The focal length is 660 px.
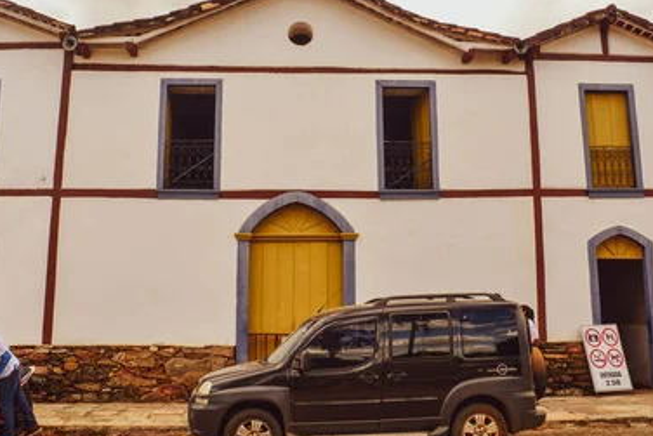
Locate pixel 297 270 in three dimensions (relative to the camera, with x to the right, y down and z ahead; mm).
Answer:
(-515, 923, 11880)

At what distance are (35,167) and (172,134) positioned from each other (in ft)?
10.3

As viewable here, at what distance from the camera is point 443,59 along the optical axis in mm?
12412

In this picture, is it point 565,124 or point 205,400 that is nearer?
point 205,400

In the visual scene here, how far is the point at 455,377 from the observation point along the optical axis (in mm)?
7533

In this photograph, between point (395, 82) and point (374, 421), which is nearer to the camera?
point (374, 421)

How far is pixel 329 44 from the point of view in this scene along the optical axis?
12295 millimetres

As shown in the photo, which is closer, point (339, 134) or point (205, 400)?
point (205, 400)

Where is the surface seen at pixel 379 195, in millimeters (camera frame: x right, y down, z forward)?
(962, -420, 11956)

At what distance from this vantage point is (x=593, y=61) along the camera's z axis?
12615mm

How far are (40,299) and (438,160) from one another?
7.45 meters

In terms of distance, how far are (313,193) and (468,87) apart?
358 cm

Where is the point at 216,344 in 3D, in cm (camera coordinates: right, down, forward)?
(-190, 217, 1146)

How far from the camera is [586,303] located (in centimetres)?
1207

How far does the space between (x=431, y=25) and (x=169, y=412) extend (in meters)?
8.20

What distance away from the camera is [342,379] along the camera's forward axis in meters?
7.41

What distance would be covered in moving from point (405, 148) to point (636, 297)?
17.6ft

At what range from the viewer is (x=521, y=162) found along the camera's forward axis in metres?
12.2

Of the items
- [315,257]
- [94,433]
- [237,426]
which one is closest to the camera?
[237,426]

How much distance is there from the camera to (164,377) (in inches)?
446

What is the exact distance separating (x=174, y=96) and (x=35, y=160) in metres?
2.92

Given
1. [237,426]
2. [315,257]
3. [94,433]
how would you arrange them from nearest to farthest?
1. [237,426]
2. [94,433]
3. [315,257]

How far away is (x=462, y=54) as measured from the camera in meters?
12.2
